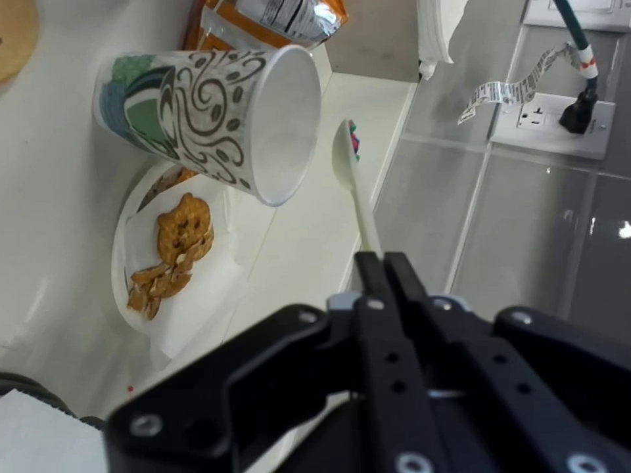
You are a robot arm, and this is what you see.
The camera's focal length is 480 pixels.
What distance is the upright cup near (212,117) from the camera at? 23.7 centimeters
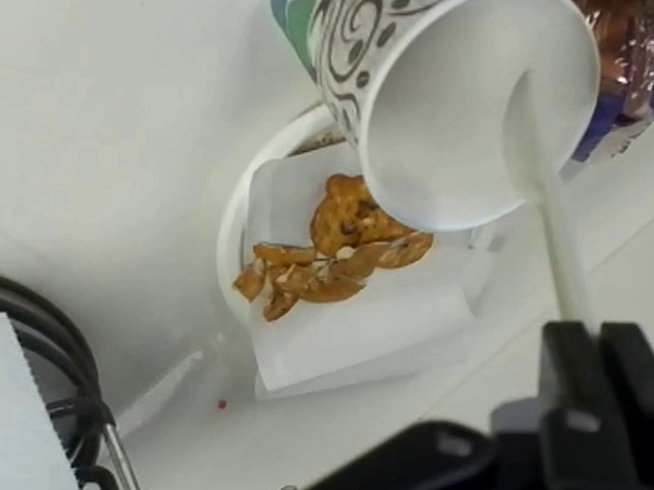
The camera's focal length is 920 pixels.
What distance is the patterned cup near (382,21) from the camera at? 27.8 centimeters
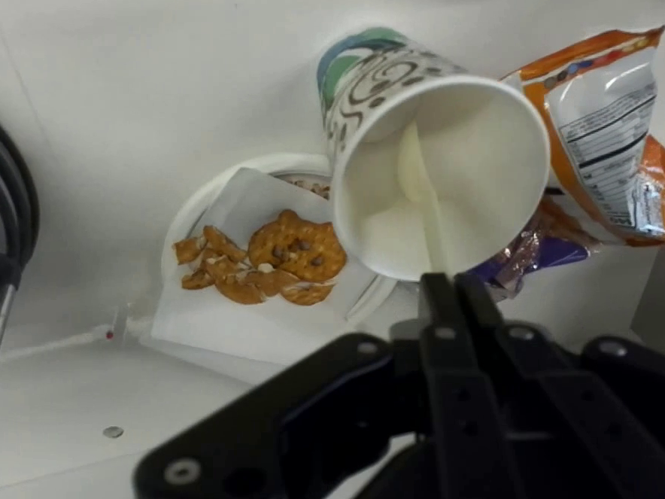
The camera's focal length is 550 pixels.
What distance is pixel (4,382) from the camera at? 36.1 centimeters
